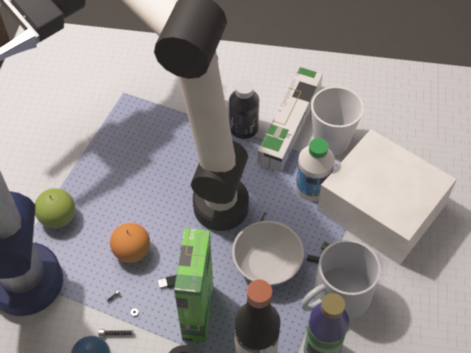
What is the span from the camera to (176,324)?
111.7cm

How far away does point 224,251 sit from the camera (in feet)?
3.892

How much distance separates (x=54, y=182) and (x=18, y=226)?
10.62 inches

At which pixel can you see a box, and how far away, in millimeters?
[289,120], 1286 millimeters

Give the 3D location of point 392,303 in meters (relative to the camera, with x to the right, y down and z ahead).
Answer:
(0.240, 0.194, 1.137)

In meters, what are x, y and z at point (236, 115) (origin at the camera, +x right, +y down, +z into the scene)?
(0.002, -0.104, 1.261)

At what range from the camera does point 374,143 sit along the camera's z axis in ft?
3.964

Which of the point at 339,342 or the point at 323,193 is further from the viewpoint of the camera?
the point at 323,193

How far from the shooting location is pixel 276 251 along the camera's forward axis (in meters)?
1.181

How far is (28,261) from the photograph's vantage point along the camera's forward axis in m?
1.003

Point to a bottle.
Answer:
(327, 326)

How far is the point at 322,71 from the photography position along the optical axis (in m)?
1.402

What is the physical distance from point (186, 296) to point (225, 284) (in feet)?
0.621

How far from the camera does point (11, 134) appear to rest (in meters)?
1.320

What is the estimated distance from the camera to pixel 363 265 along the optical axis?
1.128 m

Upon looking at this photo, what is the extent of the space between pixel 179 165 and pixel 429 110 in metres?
0.463

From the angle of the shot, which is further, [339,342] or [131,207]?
[131,207]

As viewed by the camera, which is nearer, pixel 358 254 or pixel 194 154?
pixel 358 254

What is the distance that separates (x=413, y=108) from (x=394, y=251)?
12.55 inches
